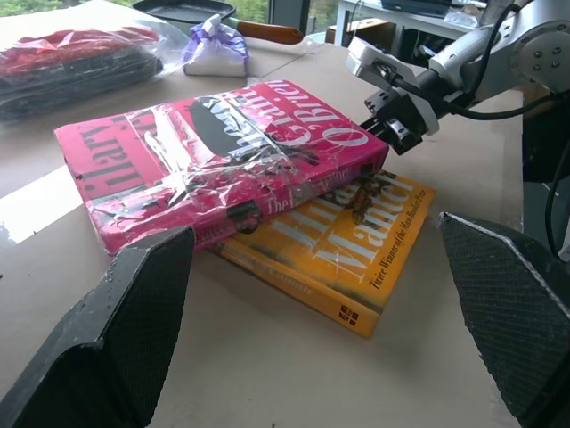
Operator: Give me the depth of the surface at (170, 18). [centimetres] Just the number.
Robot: 56
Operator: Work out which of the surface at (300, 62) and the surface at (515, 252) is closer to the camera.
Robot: surface at (515, 252)
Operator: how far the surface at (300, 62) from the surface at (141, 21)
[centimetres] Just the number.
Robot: 26
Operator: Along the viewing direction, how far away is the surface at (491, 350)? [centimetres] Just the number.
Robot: 8
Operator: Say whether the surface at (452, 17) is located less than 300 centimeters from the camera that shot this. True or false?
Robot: True.
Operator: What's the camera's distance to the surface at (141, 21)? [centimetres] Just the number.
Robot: 45
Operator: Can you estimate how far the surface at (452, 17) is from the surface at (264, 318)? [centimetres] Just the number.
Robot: 131
